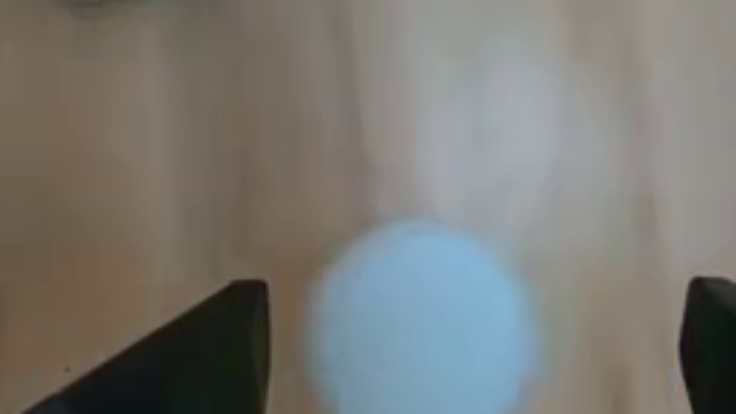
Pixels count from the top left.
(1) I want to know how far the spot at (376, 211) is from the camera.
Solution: 16.8 centimetres.
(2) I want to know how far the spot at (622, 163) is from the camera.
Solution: 17.2 centimetres.
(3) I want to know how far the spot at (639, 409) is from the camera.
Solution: 17.0 centimetres.
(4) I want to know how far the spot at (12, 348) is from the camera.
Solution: 16.2 centimetres.
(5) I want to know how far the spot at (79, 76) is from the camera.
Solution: 16.5 centimetres.
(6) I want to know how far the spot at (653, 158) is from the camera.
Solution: 17.2 centimetres.
